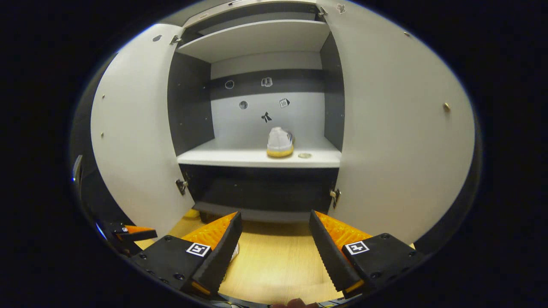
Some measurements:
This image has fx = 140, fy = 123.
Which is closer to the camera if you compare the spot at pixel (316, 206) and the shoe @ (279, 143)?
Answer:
the shoe @ (279, 143)
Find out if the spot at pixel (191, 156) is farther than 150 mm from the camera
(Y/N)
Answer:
Y
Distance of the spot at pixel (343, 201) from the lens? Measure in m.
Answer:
~0.26 m
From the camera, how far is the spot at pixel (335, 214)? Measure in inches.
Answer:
~12 in
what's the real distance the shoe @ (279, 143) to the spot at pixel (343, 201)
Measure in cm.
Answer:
~20 cm
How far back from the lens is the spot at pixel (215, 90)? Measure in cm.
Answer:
~50 cm
